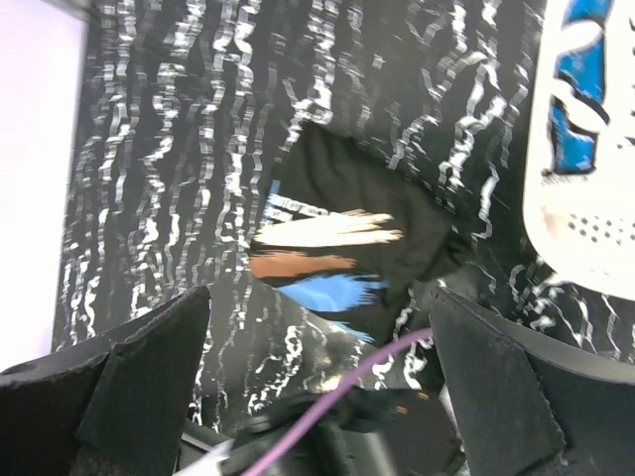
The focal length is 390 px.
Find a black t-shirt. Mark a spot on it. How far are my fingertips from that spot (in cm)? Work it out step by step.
Where the fingertips would meet: at (316, 293), depth ≈ 14.9 cm
Black t-shirt: at (349, 232), depth ≈ 47.0 cm
Ahead = object depth − fingertip depth = 47.0 − 14.9 = 32.1 cm
Right of the fingertips ≈ 3.6 cm
Down from the fingertips ≈ -3.1 cm
Straight-line distance = √(ahead² + right² + down²) = √(32.1² + 3.6² + (-3.1)²) = 32.4 cm
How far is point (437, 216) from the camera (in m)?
0.429
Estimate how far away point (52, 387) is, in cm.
6.3
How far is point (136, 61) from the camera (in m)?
0.676
